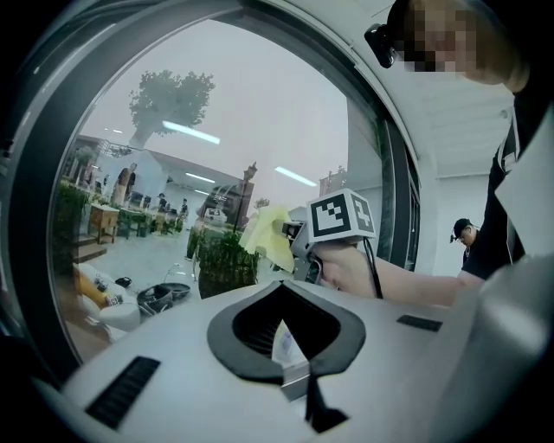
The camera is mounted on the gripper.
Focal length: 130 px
how far away is the spot at (166, 165) from the cloth @ (270, 236)
I need it in centimeters. Format: JSON Answer: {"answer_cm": 55.6}
depth from camera for the spot at (342, 153)
I need it in centimeters. Format: JSON Answer: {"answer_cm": 79.2}
Order the spot at (353, 163) and the cloth @ (270, 236) by distance to the camera: which is closest? Format: JSON Answer: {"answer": "cloth @ (270, 236)"}
Depth of the spot at (166, 165) from the viewer (centimeters)? Format: JSON Answer: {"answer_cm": 43.6}
How far does the camera sit from the spot at (334, 144) (centimeters)? Format: JSON Answer: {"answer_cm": 76.1}
Between the spot at (253, 169) and the spot at (316, 189), what's closest to the camera? Format: JSON Answer: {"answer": "spot at (253, 169)"}
